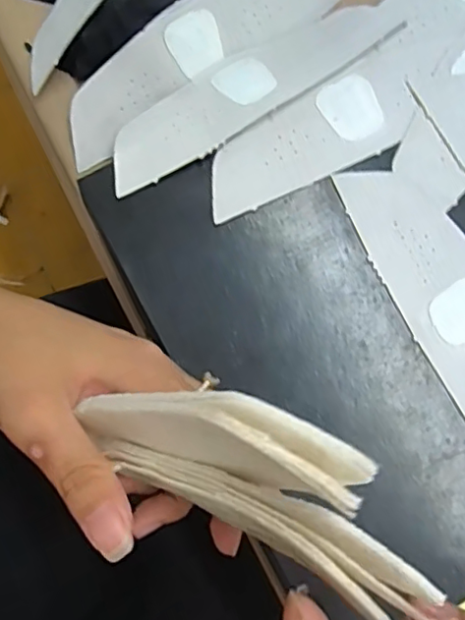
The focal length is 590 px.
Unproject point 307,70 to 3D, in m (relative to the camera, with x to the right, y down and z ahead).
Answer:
(0.045, -0.145, 0.348)

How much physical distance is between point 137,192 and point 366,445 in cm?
19.0

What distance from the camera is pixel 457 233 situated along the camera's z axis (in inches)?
12.99

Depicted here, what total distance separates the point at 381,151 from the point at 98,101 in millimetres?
174

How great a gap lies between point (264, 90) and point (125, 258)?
12.9 cm

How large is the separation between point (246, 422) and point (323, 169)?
230 mm

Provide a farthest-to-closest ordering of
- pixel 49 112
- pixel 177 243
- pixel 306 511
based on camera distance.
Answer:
pixel 49 112 → pixel 177 243 → pixel 306 511

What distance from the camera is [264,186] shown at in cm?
33.8

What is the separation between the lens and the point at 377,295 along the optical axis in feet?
1.07

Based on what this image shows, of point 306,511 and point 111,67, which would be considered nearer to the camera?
point 306,511

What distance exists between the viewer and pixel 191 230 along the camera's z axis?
1.103 ft

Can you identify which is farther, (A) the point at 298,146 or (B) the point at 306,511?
(A) the point at 298,146

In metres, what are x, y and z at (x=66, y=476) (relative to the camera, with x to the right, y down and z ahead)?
(-0.057, 0.057, 0.205)

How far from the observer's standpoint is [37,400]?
21.3cm

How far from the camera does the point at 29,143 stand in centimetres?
120.4

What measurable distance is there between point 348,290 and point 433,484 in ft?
0.36

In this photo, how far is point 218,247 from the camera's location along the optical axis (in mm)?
333

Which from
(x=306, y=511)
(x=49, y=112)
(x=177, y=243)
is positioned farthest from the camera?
(x=49, y=112)

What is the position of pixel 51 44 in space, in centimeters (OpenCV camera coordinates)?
(-11.2, -16.7, 36.2)

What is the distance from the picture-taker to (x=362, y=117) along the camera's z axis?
1.123ft

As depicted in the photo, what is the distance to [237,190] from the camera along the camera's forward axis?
1.107 feet

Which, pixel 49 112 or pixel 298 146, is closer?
pixel 298 146

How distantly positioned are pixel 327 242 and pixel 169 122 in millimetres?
117
